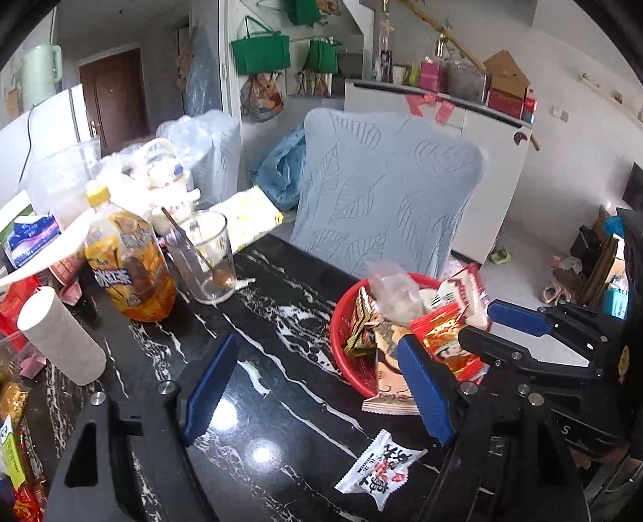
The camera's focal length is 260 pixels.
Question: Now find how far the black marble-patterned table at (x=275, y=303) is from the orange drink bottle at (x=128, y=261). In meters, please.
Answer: 0.203m

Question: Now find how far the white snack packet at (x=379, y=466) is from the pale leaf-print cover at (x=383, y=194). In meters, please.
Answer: 0.521m

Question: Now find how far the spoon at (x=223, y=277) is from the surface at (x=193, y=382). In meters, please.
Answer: 0.269m

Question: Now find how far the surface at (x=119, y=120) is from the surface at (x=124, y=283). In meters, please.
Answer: 3.731m

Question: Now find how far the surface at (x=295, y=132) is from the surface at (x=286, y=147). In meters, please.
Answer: 0.207m

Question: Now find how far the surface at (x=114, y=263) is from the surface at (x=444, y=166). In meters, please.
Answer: 0.590m

